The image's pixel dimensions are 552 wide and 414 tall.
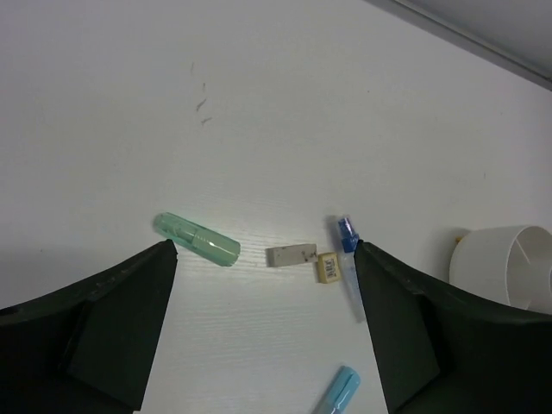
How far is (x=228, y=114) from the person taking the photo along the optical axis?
366mm

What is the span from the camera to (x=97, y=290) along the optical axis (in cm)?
9.2

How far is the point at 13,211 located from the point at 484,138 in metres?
0.65

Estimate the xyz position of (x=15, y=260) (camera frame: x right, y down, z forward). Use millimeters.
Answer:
(-212, 43, 268)

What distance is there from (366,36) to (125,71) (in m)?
0.33

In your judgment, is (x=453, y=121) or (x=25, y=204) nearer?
(x=25, y=204)

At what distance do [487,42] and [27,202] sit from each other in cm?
76.2

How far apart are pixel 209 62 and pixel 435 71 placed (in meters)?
0.37

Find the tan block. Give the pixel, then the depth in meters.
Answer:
(289, 255), 0.374 meters

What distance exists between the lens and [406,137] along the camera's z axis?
486 mm

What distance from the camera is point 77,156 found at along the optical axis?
0.30m

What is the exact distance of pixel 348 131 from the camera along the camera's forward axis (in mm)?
438

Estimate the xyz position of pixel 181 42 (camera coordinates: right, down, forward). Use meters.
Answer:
(-0.103, -0.173, 0.353)

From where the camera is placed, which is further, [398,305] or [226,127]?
[226,127]

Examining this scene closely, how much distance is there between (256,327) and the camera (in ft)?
1.15

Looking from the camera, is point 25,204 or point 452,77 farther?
point 452,77

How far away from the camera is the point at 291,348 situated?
36.4cm

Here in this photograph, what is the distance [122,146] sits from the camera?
12.37 inches

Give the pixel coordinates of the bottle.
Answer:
(351, 267)
